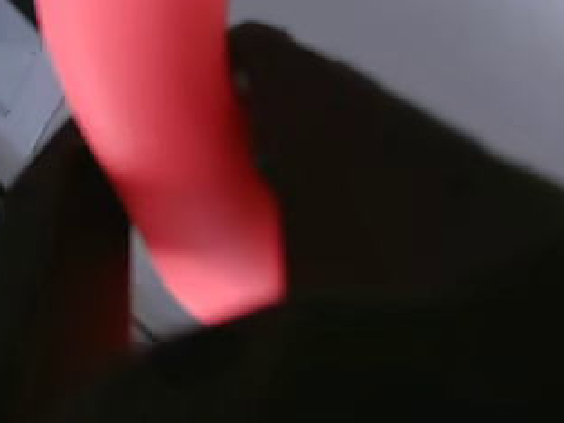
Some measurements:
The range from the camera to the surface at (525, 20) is 9 in.
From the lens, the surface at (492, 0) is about 9 in away.
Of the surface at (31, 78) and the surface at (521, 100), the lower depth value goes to the surface at (521, 100).
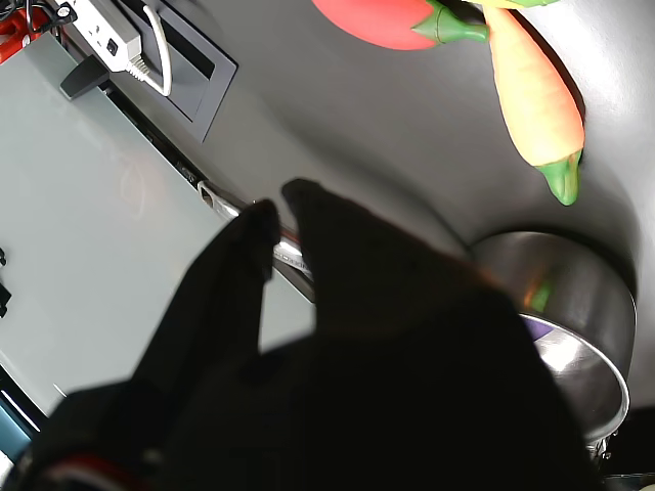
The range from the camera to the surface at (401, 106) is 13 in.
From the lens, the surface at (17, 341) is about 17 in away.
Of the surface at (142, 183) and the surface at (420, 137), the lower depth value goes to the surface at (420, 137).
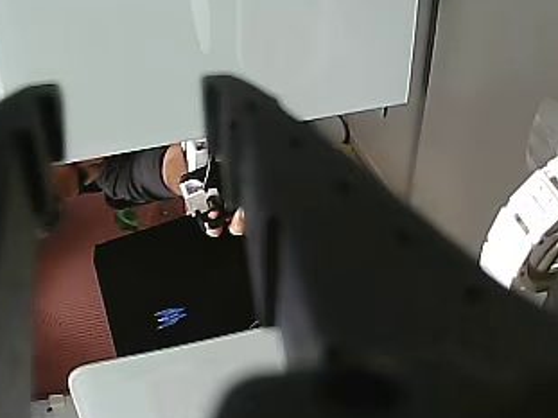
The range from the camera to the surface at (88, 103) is 23 in.
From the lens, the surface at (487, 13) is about 22 in away.
